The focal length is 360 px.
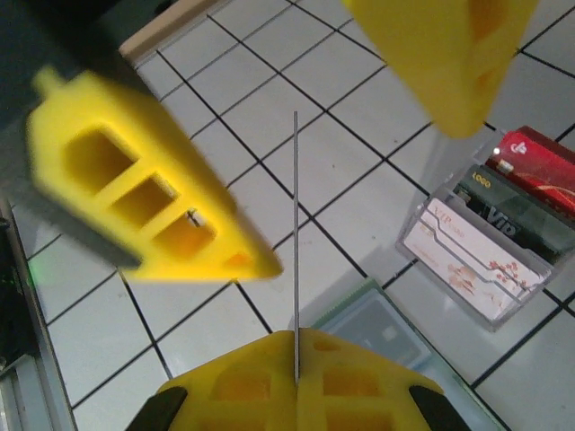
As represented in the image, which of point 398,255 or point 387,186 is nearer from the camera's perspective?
point 398,255

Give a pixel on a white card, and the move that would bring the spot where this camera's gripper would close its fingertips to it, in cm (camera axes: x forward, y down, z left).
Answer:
[467, 247], offset (18.3, -1.2, -13.9)

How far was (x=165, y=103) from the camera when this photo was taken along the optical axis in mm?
499

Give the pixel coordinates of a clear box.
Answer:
(481, 301)

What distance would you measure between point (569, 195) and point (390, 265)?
143mm

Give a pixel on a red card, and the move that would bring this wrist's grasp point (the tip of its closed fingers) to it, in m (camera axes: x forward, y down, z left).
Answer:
(539, 157), offset (0.168, -0.080, -0.185)

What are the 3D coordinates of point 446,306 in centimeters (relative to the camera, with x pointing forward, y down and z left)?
(29.9, 7.4, -13.4)

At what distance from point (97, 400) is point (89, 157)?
35.8 cm

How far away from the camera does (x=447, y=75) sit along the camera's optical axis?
8.2cm

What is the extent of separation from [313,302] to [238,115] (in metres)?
0.260

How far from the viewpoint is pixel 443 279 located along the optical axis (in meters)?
0.307

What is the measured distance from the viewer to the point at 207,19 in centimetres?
56.6

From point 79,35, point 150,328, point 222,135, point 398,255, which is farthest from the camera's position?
point 222,135

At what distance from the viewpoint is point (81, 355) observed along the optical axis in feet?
1.185

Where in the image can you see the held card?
(296, 224)

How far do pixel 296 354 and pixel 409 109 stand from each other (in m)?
0.380

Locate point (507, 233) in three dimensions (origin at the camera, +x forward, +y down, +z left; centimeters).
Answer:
(27.4, 1.1, -17.1)

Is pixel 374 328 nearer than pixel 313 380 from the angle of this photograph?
No

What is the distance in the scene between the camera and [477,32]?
0.074 m

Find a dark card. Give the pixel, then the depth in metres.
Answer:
(512,211), 0.269 metres

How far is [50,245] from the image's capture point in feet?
1.432

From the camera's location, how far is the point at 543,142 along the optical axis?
26.0cm
